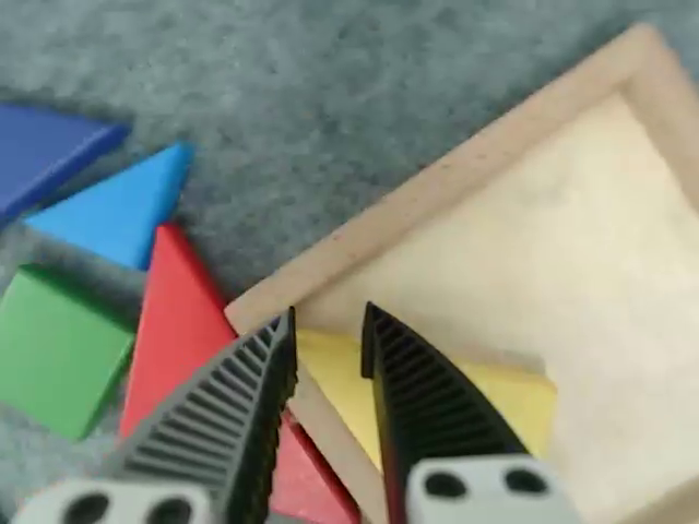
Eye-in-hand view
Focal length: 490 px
Q1. How far is the red triangle near x=176, y=317 to the yellow triangle near x=513, y=399?
Options: 15.8 inches | 7.4 inches | 3.4 inches
A1. 3.4 inches

Q2. what depth is the red triangle near x=176, y=317 at
Options: 2.4 inches | 5.0 inches
A2. 5.0 inches

Q3. Estimate depth: the yellow triangle near x=513, y=399.
Options: 7.3 inches | 4.8 inches | 2.1 inches | 3.2 inches
A3. 4.8 inches

Q4. distance camera the green square near x=55, y=349
Options: 10.0 inches | 5.0 inches | 7.1 inches | 3.6 inches
A4. 5.0 inches

Q5. Say the depth of point x=185, y=466.
Options: 3.1 inches | 2.0 inches
A5. 3.1 inches

